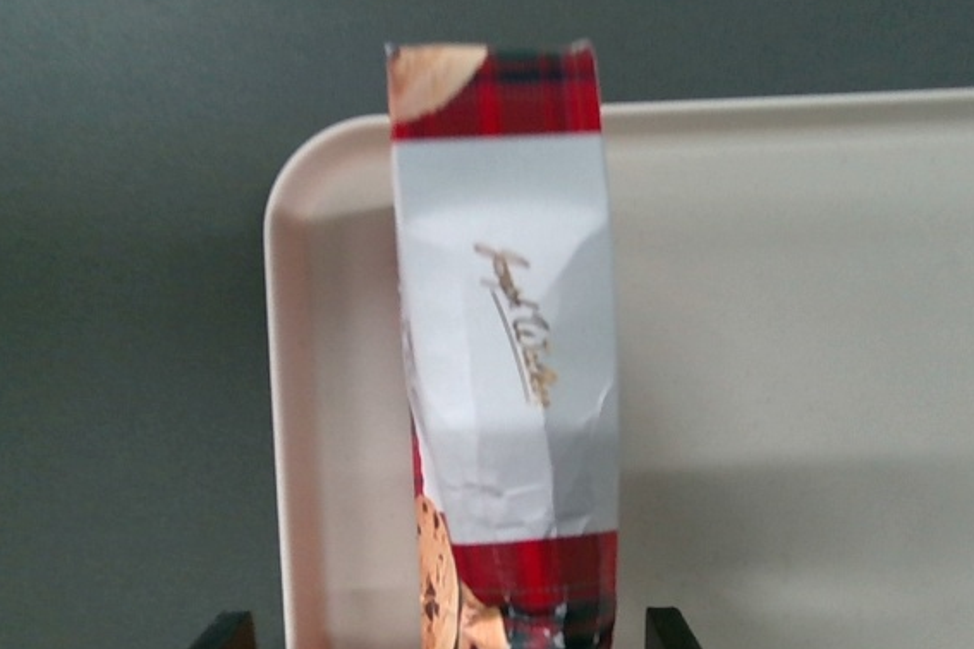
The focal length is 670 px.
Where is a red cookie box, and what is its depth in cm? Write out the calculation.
Location: (507, 392)
Endpoints: (414, 428), (616, 417)
Size in pixels = √((616 − 414)² + (428 − 417)²) = 202 px
Real size ≈ 3.3 cm
Depth = focal length × real size / size in pixels = 670 × 3.3 / 202 = 10.9 cm
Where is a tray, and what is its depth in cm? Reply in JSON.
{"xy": [799, 321], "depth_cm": 20.1}
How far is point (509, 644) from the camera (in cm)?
10.8
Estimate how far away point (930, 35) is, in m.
0.210
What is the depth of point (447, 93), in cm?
10.6
